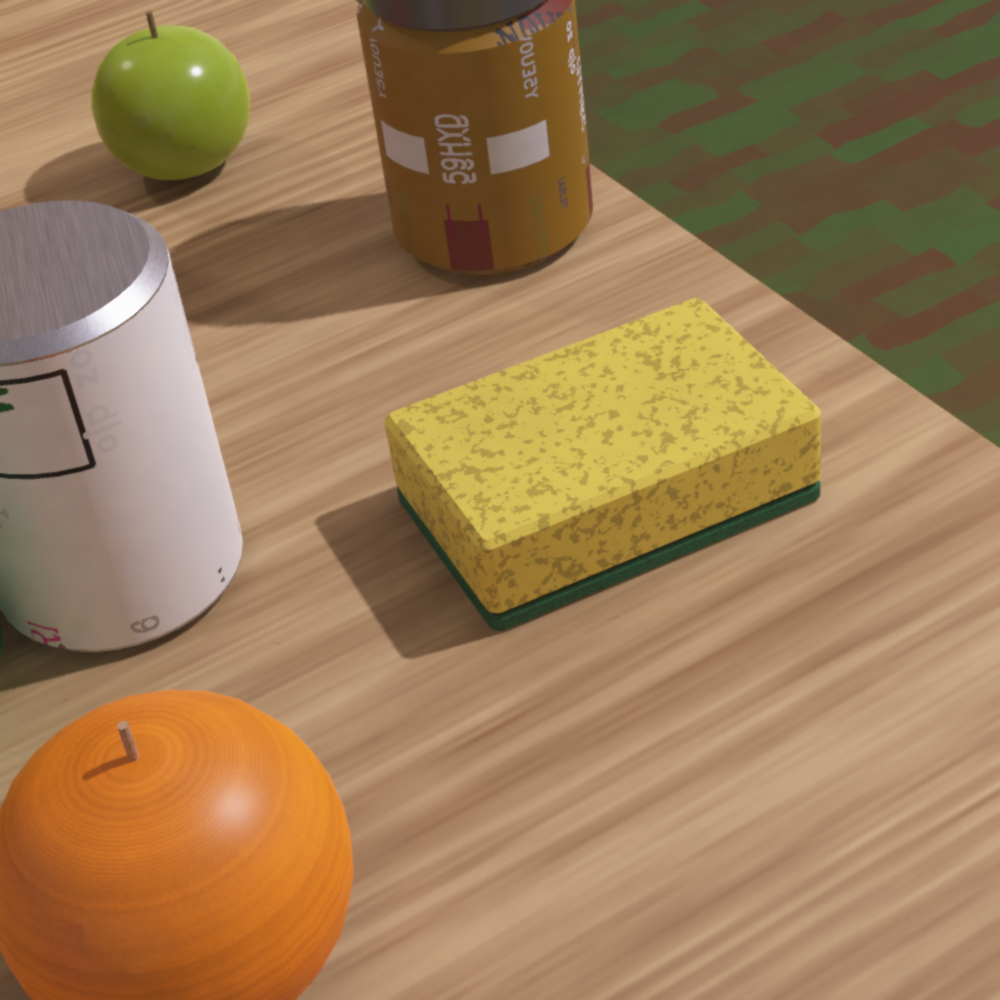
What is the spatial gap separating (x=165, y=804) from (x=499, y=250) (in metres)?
0.31

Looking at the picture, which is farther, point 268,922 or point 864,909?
point 864,909

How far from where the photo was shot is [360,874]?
0.48 m

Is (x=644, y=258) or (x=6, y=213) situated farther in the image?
(x=644, y=258)

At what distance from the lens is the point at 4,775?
518mm

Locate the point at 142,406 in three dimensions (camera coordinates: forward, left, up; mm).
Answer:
(504, 94, 25)

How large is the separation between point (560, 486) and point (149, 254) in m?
0.13

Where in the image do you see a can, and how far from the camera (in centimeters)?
[103, 437], 50.1 centimeters

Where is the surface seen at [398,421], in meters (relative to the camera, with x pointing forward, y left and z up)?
(0.563, 0.030, 0.023)

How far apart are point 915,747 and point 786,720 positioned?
0.111ft

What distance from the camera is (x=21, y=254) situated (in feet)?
1.67

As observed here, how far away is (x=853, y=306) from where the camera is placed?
2.17 meters

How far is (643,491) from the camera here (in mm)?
532

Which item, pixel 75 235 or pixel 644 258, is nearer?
pixel 75 235

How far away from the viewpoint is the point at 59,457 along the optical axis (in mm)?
500

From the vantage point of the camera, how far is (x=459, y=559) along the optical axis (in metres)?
0.54

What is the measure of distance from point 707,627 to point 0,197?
37.3 cm

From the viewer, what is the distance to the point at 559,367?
574 mm
